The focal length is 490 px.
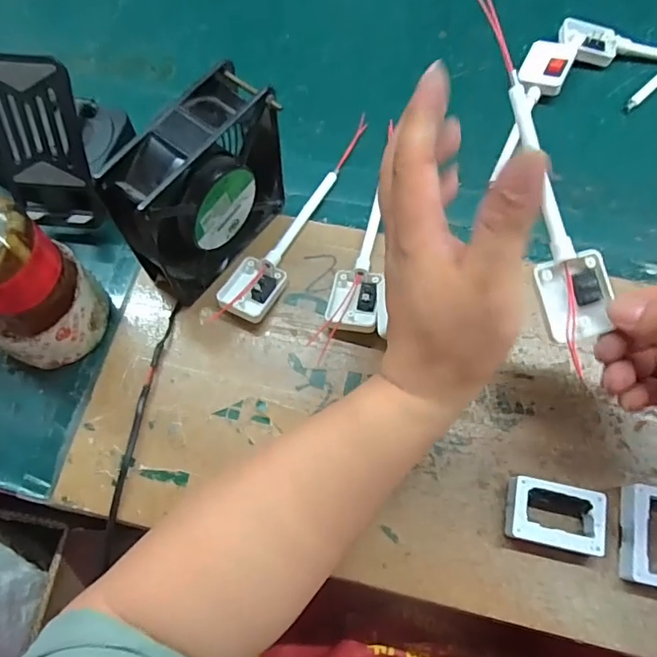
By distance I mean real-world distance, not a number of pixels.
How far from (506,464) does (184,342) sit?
249 millimetres

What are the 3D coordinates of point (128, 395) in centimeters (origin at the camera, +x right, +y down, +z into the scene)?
(-14.8, 5.0, 35.0)

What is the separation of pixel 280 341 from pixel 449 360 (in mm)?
160

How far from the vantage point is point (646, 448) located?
351 mm

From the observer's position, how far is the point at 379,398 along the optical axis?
0.259m

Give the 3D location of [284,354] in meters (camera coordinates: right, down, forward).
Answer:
(-0.034, 0.021, 0.369)

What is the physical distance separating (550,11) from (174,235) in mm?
430

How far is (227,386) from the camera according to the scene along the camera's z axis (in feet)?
1.176

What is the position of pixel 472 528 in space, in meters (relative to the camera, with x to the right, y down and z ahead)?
(0.095, 0.134, 0.324)

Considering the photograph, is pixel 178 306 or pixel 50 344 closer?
pixel 50 344

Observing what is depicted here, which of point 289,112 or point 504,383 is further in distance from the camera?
point 289,112

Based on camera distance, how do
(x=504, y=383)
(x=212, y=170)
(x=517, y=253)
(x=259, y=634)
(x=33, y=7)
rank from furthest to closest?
1. (x=33, y=7)
2. (x=504, y=383)
3. (x=212, y=170)
4. (x=259, y=634)
5. (x=517, y=253)

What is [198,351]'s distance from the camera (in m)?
0.368

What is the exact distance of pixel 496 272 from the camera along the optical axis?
22.6cm

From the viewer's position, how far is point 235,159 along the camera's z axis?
1.082 feet

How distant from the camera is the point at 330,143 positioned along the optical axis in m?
0.456

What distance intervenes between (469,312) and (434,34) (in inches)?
15.14

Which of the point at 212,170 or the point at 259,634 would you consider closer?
the point at 259,634

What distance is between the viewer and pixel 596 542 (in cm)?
30.9

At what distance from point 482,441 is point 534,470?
3.9 cm

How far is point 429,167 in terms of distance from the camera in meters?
0.243

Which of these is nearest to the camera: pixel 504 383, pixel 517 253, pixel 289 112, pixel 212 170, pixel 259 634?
pixel 517 253

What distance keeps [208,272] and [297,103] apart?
191mm
